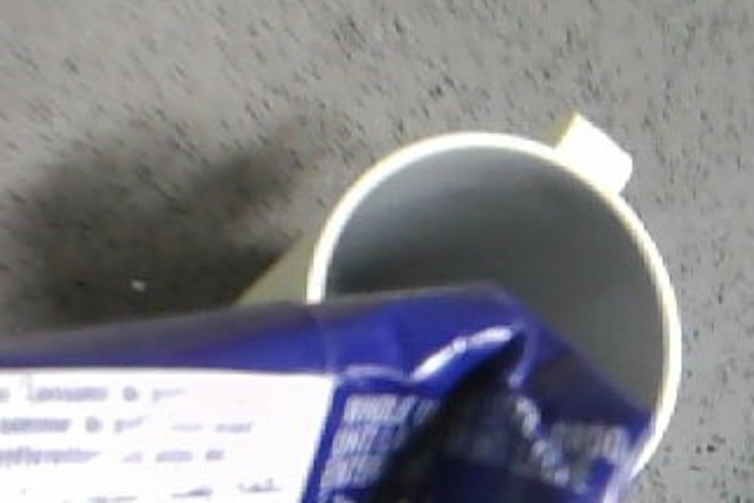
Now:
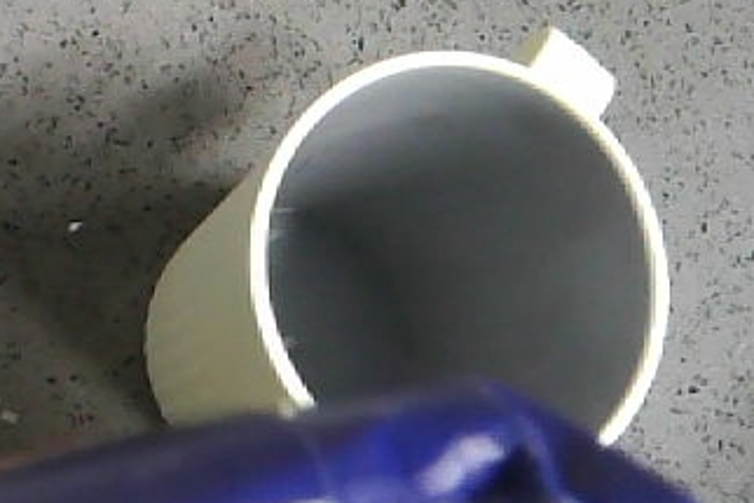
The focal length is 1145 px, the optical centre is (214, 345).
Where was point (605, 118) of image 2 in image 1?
[625, 195]
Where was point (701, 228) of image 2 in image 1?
[717, 299]
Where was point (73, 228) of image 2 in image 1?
[137, 286]
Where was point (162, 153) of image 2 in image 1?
[219, 221]
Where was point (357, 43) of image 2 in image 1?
[397, 127]
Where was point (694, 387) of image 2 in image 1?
[712, 446]
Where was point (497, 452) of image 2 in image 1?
moved
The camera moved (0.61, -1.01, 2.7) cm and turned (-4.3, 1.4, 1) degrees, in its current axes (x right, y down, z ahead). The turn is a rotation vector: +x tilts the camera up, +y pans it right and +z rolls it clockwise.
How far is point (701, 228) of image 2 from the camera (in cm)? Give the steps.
In image 1: (717, 299)
Lens distortion: small
Corrected for the turn = (717, 299) rotated by (4.3, -1.4, -1) degrees = (685, 205)
Shift in y = 205 − 228 = -23 px
Pixels from centre = 205 − 345 = -140 px
Depth = (focal length × move down − pixels from centre × move ahead) ÷ shift = (1145 × (-1.01) − (-140) × 2.7) ÷ (-23) = (-1156.45 − (-378)) ÷ (-23) = -778.45 ÷ (-23) = 33.8 cm
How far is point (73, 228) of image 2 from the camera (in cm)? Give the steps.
In image 1: (137, 286)
Lens distortion: small
Corrected for the turn = (137, 286) rotated by (4.3, -1.4, -1) degrees = (106, 201)
Shift in x = 106 − 73 = 33 px
Pixels from centre = 106 − 214 = -108 px
Depth = (focal length × move right − pixels from centre × move ahead) ÷ shift = (1145 × 0.61 − (-108) × 2.7) ÷ 33 = (698.45 − (-291.6)) ÷ 33 = 990.05 ÷ 33 = 30.0 cm
